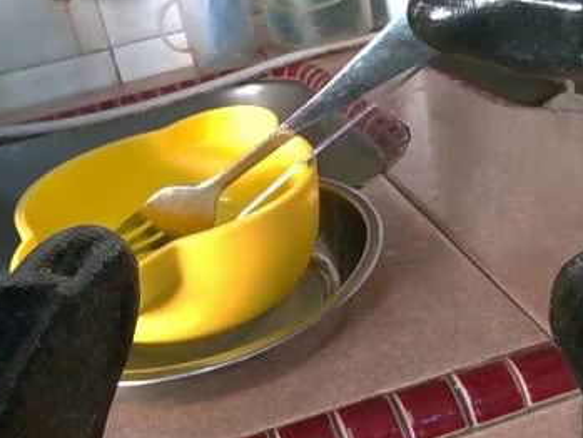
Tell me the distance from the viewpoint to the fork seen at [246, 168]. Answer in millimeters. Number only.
263
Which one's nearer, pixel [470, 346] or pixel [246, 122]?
pixel [470, 346]
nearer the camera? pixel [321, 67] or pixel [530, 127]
pixel [530, 127]
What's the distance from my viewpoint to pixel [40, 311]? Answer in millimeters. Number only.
72
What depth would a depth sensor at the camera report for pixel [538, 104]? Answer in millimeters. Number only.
415
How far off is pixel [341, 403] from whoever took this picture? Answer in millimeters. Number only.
217
